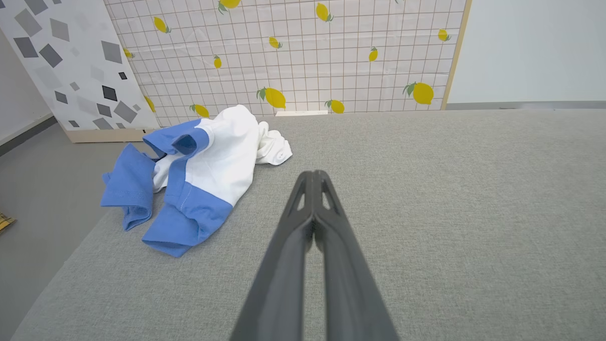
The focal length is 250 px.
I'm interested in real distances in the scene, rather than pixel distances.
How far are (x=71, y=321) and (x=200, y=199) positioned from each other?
0.538ft

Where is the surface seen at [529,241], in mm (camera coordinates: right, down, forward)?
(225, 71, 235)

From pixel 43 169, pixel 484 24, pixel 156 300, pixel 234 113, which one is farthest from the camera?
pixel 43 169

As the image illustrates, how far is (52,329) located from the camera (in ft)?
0.734

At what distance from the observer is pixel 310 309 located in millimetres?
209

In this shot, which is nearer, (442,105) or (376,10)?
(376,10)

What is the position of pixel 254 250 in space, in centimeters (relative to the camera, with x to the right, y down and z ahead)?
(-5.0, 8.3, 25.5)

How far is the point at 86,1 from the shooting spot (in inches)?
31.53

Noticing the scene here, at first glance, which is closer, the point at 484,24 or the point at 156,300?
the point at 156,300

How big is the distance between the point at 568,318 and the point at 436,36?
0.884 meters

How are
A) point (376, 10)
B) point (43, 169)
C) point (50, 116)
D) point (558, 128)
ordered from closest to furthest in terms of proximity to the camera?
point (558, 128) < point (376, 10) < point (43, 169) < point (50, 116)

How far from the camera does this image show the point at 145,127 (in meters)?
1.111

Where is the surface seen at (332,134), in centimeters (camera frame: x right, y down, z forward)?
(5.1, -6.2, 41.7)

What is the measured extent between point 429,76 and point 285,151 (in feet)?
2.619

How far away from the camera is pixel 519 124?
409 millimetres

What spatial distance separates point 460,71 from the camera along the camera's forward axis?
986 millimetres

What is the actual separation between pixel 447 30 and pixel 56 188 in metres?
1.594

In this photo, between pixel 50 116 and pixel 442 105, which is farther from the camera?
pixel 50 116

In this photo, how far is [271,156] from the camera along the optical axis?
1.148 feet

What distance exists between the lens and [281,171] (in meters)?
0.347

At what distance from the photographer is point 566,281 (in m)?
0.205

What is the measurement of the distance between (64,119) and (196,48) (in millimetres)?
809

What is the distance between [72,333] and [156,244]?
10.2cm
